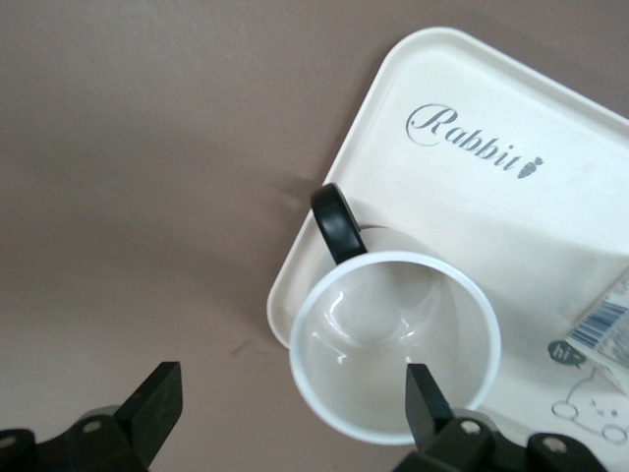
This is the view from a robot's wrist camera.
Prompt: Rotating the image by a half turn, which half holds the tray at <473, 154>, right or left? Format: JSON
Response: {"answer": "left"}

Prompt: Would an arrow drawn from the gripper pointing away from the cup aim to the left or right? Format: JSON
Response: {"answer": "left"}

